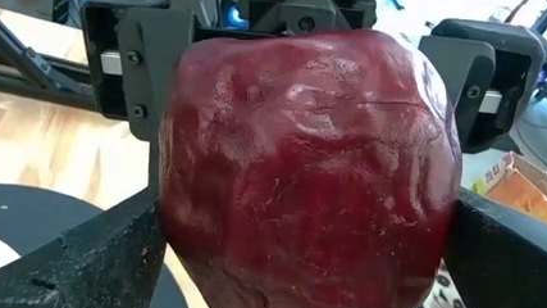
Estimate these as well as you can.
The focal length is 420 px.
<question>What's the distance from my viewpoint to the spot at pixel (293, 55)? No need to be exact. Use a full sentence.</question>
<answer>The spot at pixel (293, 55) lies at roughly 8 cm from the camera.</answer>
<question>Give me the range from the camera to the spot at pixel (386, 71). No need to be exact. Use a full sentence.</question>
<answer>In this image, the depth of the spot at pixel (386, 71) is roughly 8 cm.</answer>
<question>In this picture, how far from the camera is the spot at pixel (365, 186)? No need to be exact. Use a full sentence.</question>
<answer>The distance from the camera to the spot at pixel (365, 186) is 8 cm.</answer>
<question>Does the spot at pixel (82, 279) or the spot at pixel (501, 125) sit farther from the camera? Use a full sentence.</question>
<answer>Seen from the camera, of the spot at pixel (82, 279) and the spot at pixel (501, 125) the further one is the spot at pixel (501, 125).</answer>
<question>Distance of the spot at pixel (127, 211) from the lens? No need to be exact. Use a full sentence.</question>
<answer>The distance from the camera to the spot at pixel (127, 211) is 9 cm.</answer>
